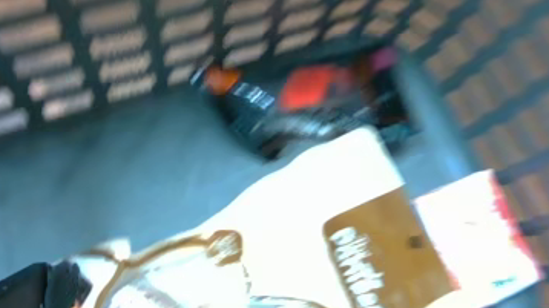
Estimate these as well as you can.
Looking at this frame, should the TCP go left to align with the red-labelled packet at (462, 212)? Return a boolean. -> false
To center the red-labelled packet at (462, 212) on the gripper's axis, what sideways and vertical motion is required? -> right 9.7 cm, then down 12.5 cm
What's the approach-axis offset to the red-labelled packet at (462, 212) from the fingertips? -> 19.0 cm
